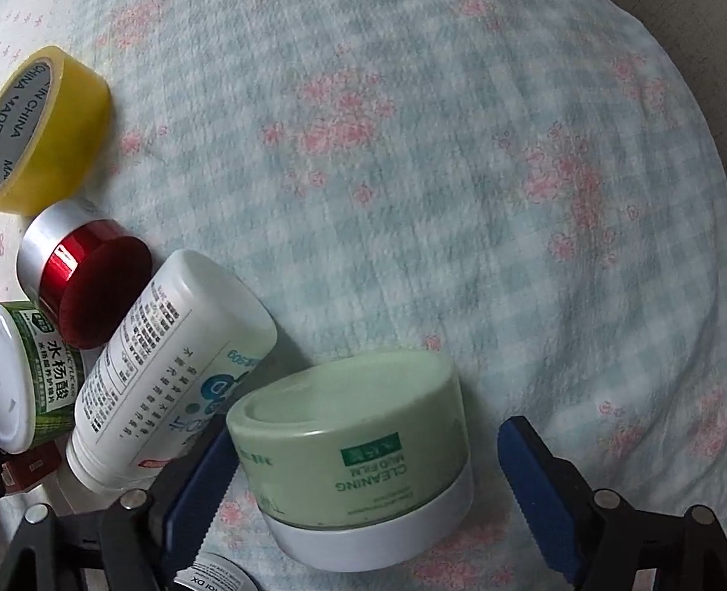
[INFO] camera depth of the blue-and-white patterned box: Blue-and-white patterned box not visible
[INFO] pale green jar position in the image: (361, 455)
[INFO] white bottle (x, y): (170, 363)
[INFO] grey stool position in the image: Grey stool not found
[INFO] estimated 3D distance, point (121, 330) to point (146, 43): 6.2 inches
